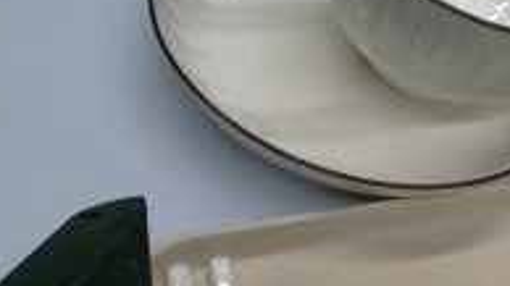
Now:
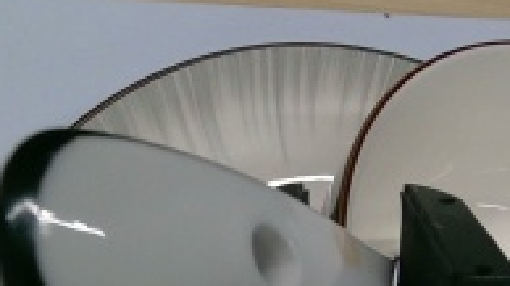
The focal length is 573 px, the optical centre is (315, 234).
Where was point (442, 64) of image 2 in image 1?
out of view
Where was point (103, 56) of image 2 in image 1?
out of view
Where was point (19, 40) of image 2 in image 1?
out of view
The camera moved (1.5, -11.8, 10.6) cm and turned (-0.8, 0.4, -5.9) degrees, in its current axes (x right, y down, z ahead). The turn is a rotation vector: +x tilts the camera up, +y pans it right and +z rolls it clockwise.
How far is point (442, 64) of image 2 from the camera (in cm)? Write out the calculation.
Match in image 1: out of view, so can't triangulate
Depth ≈ 11.2 cm
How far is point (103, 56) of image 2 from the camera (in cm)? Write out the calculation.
Match in image 1: out of view, so can't triangulate
Depth ≈ 18.8 cm
